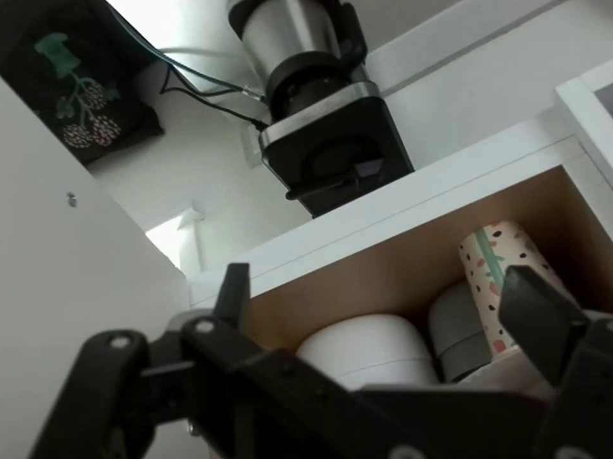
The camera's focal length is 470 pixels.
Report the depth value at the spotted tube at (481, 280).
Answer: 419mm.
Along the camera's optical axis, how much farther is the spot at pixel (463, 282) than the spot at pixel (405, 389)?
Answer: 437mm.
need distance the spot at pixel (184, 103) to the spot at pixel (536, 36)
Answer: 774mm.
